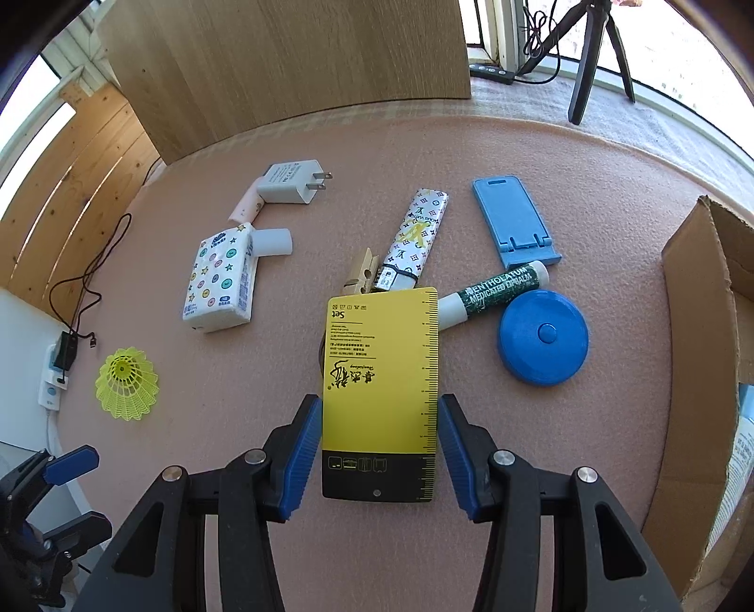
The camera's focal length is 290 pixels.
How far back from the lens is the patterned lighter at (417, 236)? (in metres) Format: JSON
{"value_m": 0.165}

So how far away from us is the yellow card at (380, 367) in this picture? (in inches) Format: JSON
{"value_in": 4.8}

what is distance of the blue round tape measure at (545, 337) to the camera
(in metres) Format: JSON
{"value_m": 0.125}

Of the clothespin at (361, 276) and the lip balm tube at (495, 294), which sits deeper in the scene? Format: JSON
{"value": "clothespin"}

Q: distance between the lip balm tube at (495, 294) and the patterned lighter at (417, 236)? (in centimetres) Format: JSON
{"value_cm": 5.9}

